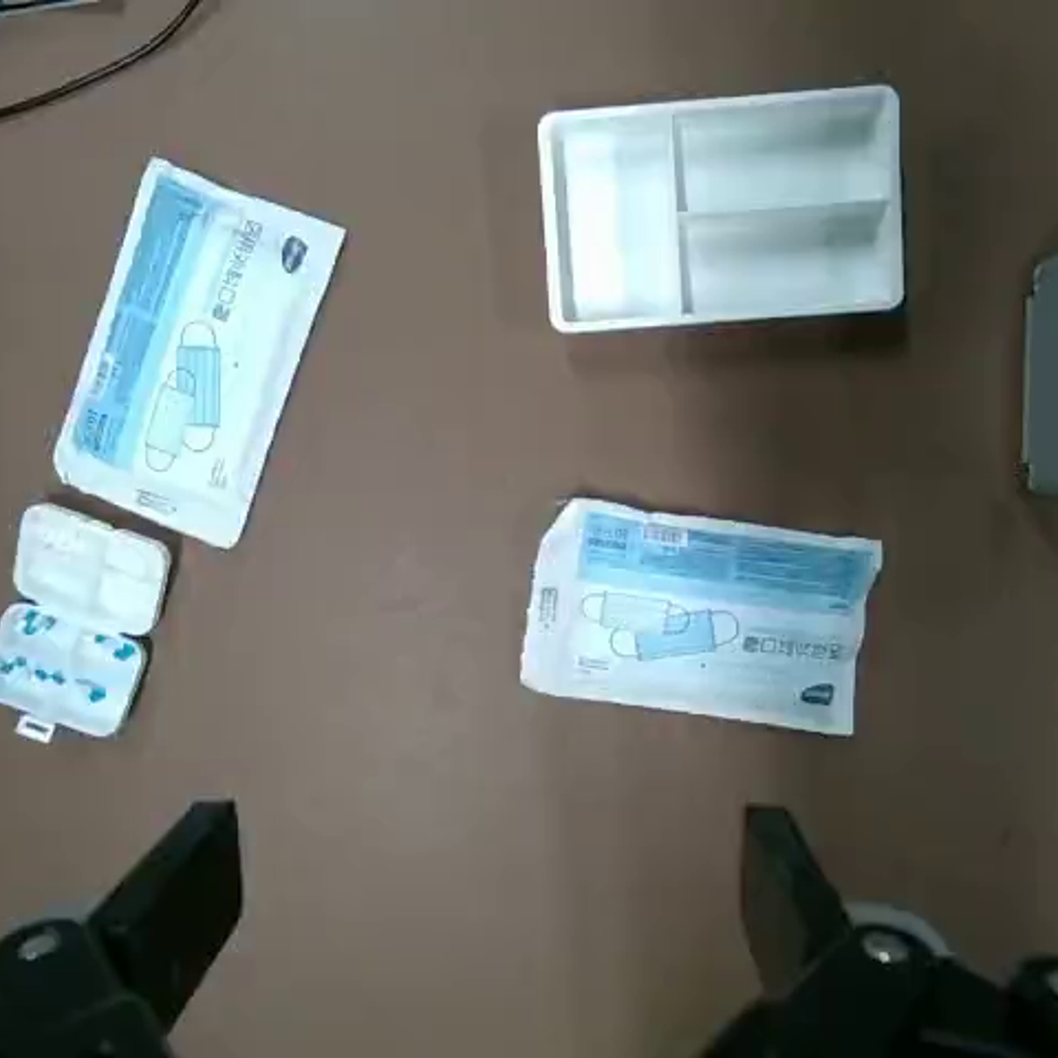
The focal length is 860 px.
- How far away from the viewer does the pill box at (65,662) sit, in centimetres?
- That's 63.6 cm.
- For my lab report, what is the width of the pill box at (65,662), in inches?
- The pill box at (65,662): about 4.2 in.
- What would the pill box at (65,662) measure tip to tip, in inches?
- close to 6.9 in
